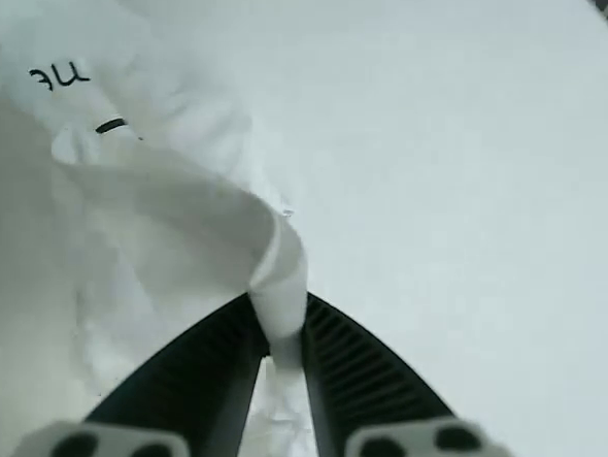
### Estimate how far from the lens the spot at pixel (0,155) is. Use a full sentence.
The range from the camera to the spot at pixel (0,155) is 24.6 centimetres.

### Please report the distance between the lens and the spot at pixel (362,80). Use a full sentence.
Measured from the camera, the spot at pixel (362,80) is 29.8 centimetres away.

### Which is more close to camera, the spot at pixel (20,341) or the spot at pixel (543,90)? Use a full sentence.
Comparing the spot at pixel (20,341) and the spot at pixel (543,90), the smaller distance from the camera belongs to the spot at pixel (20,341).

### The spot at pixel (29,141) and the spot at pixel (357,265): which of them is farther from the lens? Use a full sentence.
Comparing the spot at pixel (29,141) with the spot at pixel (357,265), the object at greater depth is the spot at pixel (357,265).

### Please tell me the depth of the spot at pixel (269,75) as seen from the camera. Use a full sentence.
Looking through the camera, the spot at pixel (269,75) is about 28.6 centimetres away.

